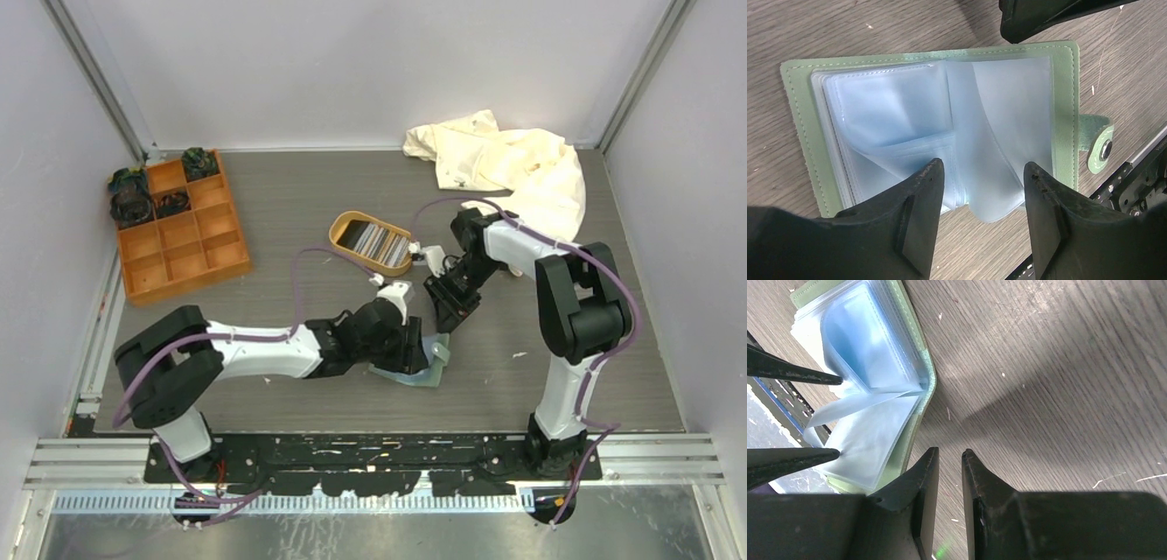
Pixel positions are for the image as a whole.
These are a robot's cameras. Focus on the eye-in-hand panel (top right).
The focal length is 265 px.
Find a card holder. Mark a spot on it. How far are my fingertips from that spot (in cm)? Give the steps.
Where the fingertips would meet: pixel (982, 166), depth ≈ 14.9 cm
Card holder: pixel (942, 121), depth ≈ 15.1 cm
Ahead = object depth − fingertip depth = 15.1 − 14.9 = 0.2 cm
Right of the fingertips ≈ -2.3 cm
Down from the fingertips ≈ -2.6 cm
Total distance = √(ahead² + right² + down²) = √(0.2² + (-2.3)² + (-2.6)²) = 3.5 cm
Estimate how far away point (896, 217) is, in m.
0.074
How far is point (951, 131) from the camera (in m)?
0.154
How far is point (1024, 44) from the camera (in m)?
0.164
